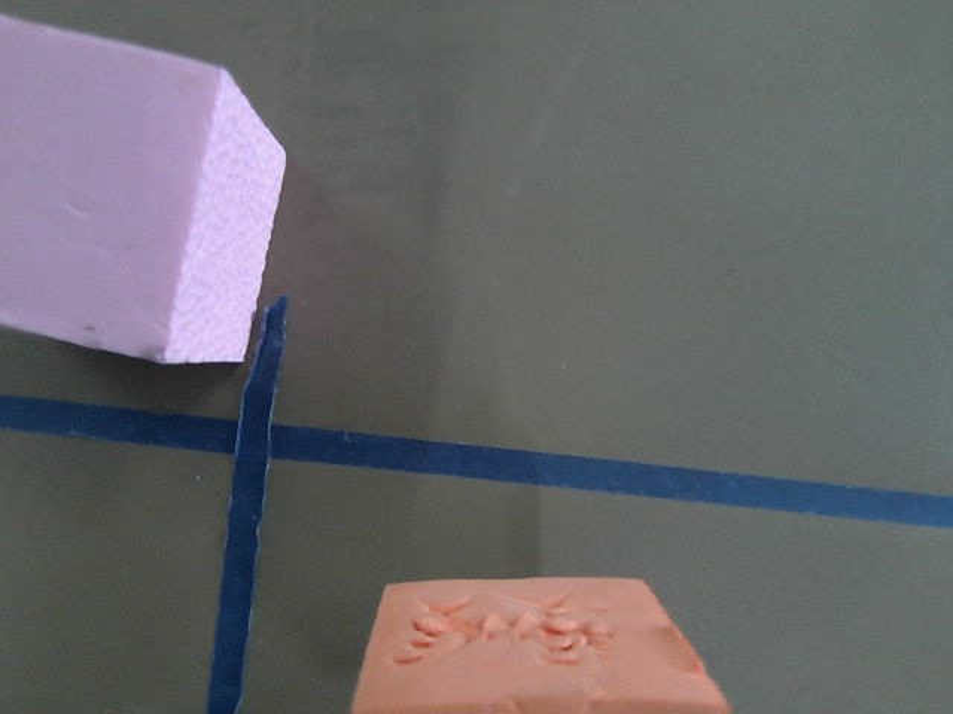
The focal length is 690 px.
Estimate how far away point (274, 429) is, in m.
0.20
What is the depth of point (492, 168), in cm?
20.5
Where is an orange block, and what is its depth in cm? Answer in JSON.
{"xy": [538, 646], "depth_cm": 12.2}
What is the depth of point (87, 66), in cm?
13.9
